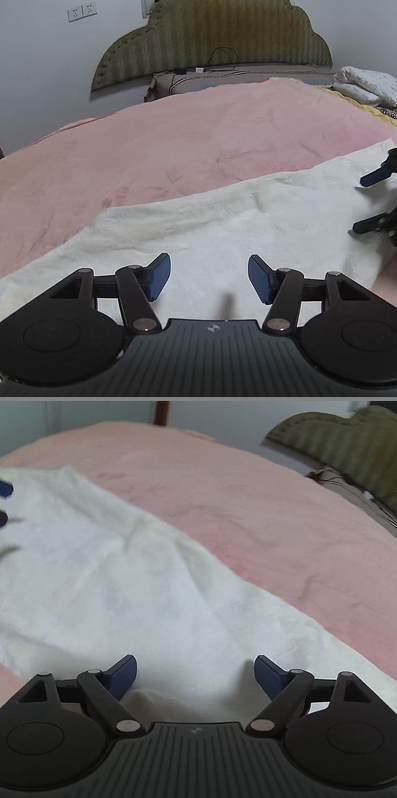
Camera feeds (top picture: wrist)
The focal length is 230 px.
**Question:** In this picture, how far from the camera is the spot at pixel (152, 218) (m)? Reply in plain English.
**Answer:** Looking through the camera, the spot at pixel (152, 218) is about 0.254 m away.

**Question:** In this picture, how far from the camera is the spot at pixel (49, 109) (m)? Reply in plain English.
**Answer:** Looking through the camera, the spot at pixel (49, 109) is about 1.117 m away.

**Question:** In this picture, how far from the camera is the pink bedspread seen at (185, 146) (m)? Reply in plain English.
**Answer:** Looking through the camera, the pink bedspread seen at (185, 146) is about 0.405 m away.

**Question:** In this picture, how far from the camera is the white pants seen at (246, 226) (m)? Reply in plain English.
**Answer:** Looking through the camera, the white pants seen at (246, 226) is about 0.245 m away.

